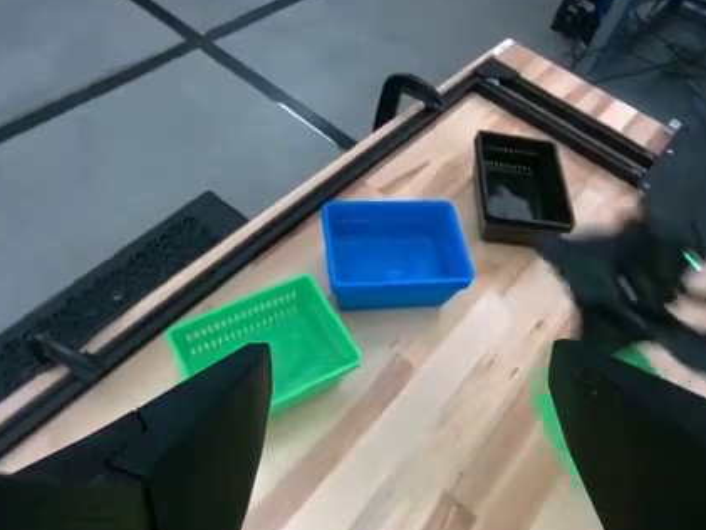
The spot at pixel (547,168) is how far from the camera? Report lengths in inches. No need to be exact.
Maybe 30 inches.

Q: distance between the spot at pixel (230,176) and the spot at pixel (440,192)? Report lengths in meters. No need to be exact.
About 1.27 meters apart.

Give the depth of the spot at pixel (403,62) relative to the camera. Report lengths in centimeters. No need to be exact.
246 centimeters or so.

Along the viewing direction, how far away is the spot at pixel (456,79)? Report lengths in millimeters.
Approximately 895 millimeters.

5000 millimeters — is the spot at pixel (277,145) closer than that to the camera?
yes

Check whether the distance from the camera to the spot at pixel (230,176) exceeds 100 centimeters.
yes

